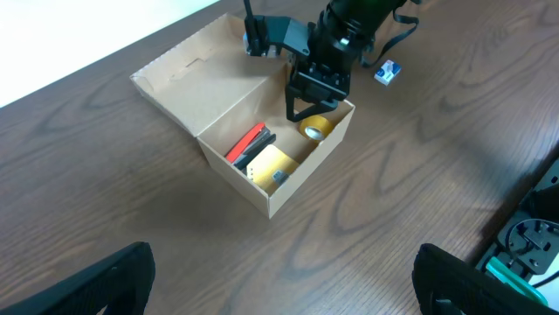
Am I, at my fingertips, closer than 900 mm to the unclosed cardboard box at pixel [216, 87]? Return JSON. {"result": true}
Please find the distance between the yellow tape roll and the gripper's fingertips. Use millimetres. Return JSON. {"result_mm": 380}
